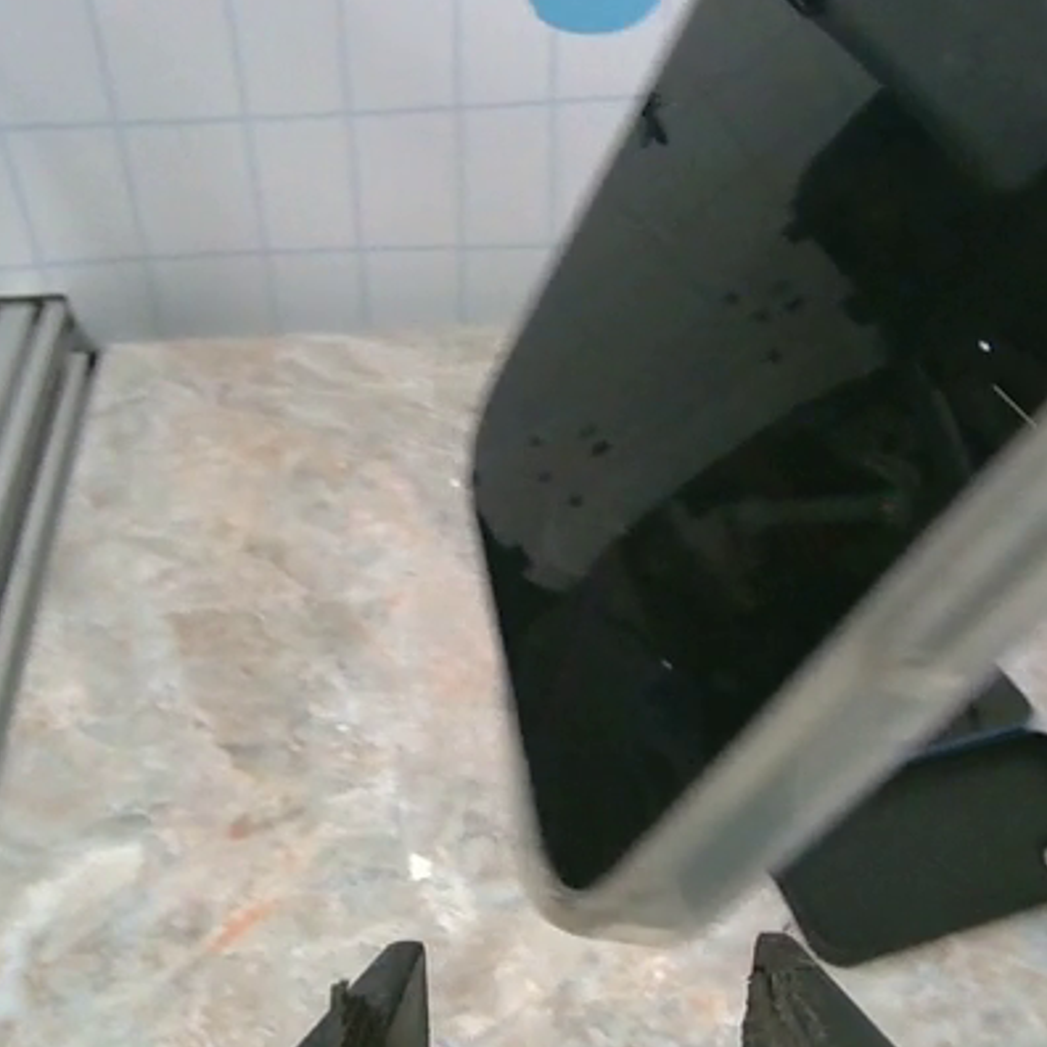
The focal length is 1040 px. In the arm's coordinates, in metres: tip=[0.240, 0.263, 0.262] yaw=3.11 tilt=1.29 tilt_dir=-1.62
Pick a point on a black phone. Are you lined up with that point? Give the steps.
Black phone: pixel (733, 456)
Spot straight below the gripper: (592, 992)
Offset right in the picture ≈ 0.008 m
Offset up in the picture ≈ 0.021 m
Picture right, in the arm's axes = (cos(yaw), sin(yaw)) = (cos(3.11), sin(3.11)) = (-1.000, 0.032)
Picture up, in the arm's axes = (-sin(yaw), cos(yaw)) = (-0.032, -1.000)
Move = offset right × picture right + offset up × picture up = 0.008 × (-1.000, 0.032) + 0.021 × (-0.032, -1.000) = (-0.009, -0.021) m
New position = tip + move = (0.240, 0.263) + (-0.009, -0.021) = (0.231, 0.242) m
Distance to move = √((-0.009)² + (-0.021)²) = 0.023 m
Lined up (within 0.02 m)? 0.023 ≥ 0.02, so no
